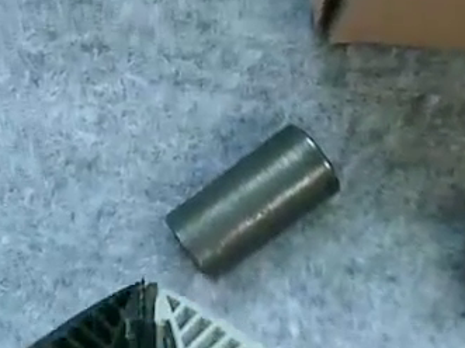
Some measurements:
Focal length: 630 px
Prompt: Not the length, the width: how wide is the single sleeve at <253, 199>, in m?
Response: Somewhere near 0.016 m.

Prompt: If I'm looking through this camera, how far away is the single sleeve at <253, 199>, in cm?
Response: 12.5 cm.

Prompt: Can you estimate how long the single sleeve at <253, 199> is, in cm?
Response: 3.3 cm end to end.

